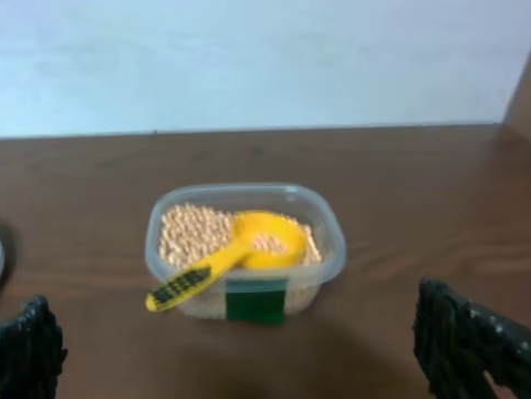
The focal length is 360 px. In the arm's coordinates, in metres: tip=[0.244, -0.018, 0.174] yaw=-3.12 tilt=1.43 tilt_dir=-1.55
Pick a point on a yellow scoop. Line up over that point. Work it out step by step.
Yellow scoop: pixel (230, 255)
Where the gripper would land: below the image
Error right in the image: about 0.003 m
Error up in the image: about 0.142 m
Image right, in the arm's axes = (cos(yaw), sin(yaw)) = (cos(-3.12), sin(-3.12)) = (-1.000, -0.022)
Image up, in the arm's axes = (-sin(yaw), cos(yaw)) = (0.022, -1.000)
Move = error right * image right + error up * image up = 0.003 * (-1.000, -0.022) + 0.142 * (0.022, -1.000) = (0.000, -0.142) m
New position = tip + move = (0.244, -0.018) + (0.000, -0.142) = (0.244, -0.160) m
Length of the move = sqrt(0.000^2 + (-0.142)^2) = 0.142 m
Lined up before moving (within 0.02 m)? 0.142 >= 0.02, so no
